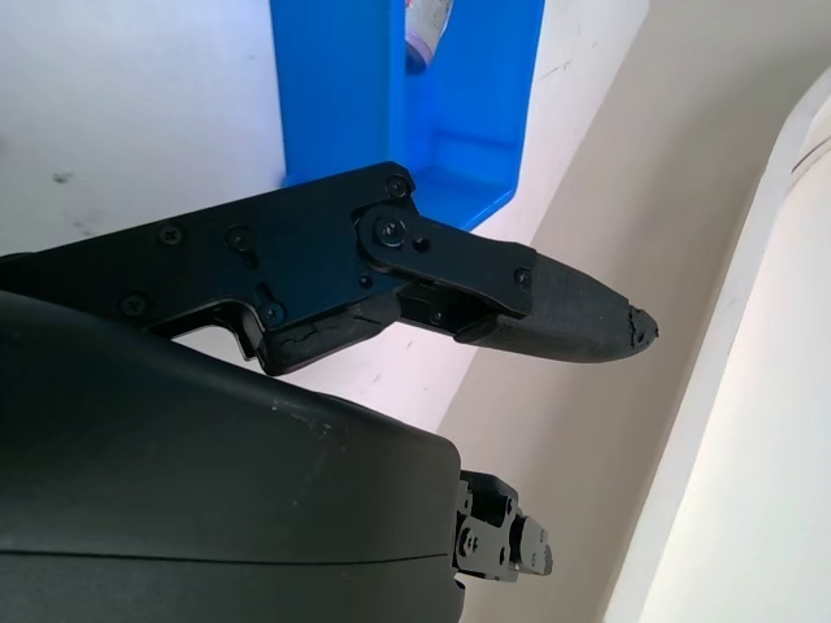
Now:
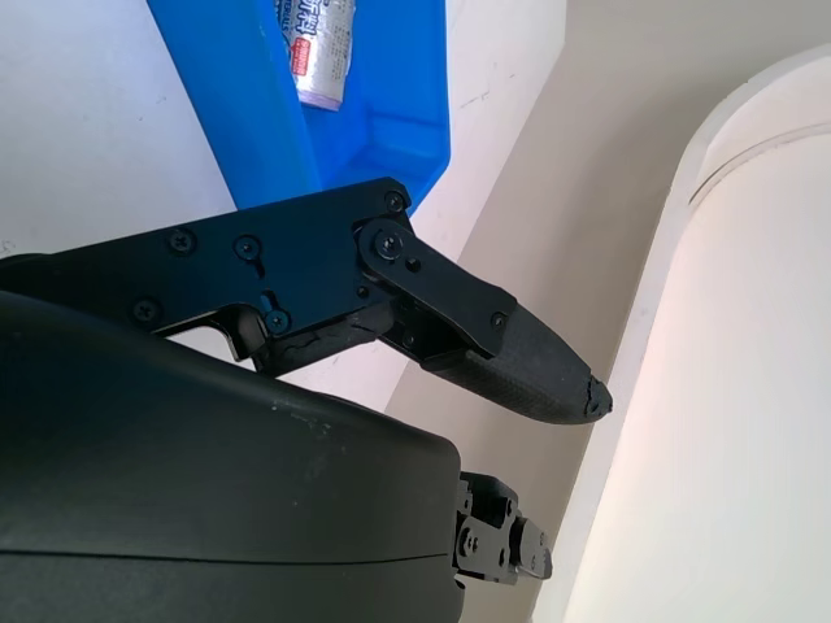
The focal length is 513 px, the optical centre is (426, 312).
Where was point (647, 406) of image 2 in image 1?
[729, 401]
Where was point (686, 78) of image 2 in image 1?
[787, 43]
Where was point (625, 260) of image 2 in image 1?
[709, 243]
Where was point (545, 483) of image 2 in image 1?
[617, 476]
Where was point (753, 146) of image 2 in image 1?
out of view
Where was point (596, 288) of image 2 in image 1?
[676, 273]
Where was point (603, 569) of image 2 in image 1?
[676, 569]
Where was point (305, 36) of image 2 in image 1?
out of view
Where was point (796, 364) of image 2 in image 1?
out of view
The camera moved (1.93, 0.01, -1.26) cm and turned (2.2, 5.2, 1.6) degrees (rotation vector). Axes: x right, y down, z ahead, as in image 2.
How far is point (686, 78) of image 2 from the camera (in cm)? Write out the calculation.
Same point in image 1: (787, 43)
Lens distortion: small
Corrected for the turn = (787, 43) rotated by (-2.2, -5.2, -1.6) degrees = (709, 73)
Parallax in x = 709 − 686 = 23 px
Pixels from centre = 709 − 426 = 283 px
Depth = (focal length × move right − pixels from centre × move ahead) / parallax = (513 × 1.93 − 283 × (-1.26)) / 23 = (990.09 − (-356.58)) / 23 = 1346.67 / 23 = 58.6 cm
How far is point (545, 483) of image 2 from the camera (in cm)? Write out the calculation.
Same point in image 1: (617, 476)
Lens distortion: small
Corrected for the turn = (617, 476) rotated by (-2.2, -5.2, -1.6) degrees = (572, 488)
Parallax in x = 572 − 545 = 27 px
Pixels from centre = 572 − 426 = 146 px
Depth = (focal length × move right − pixels from centre × move ahead) / parallax = (513 × 1.93 − 146 × (-1.26)) / 27 = (990.09 − (-183.96)) / 27 = 1174.05 / 27 = 43.5 cm
